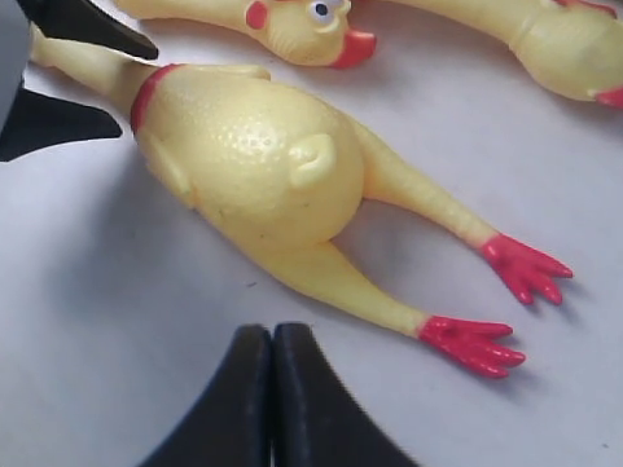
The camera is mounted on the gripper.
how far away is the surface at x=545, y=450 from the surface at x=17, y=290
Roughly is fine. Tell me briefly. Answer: Estimated: 290 mm.
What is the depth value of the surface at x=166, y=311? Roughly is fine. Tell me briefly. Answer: Roughly 347 mm from the viewpoint.
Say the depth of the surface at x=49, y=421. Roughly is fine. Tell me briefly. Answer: It's roughly 341 mm from the lens.
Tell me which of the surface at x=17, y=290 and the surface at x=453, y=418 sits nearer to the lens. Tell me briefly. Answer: The surface at x=453, y=418, I think.
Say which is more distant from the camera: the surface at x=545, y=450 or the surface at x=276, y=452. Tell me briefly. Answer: It would be the surface at x=545, y=450.
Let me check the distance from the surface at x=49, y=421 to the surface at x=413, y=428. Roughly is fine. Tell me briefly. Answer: That's roughly 190 mm.
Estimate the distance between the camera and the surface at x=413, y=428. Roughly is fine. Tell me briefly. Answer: I'd say 311 mm.
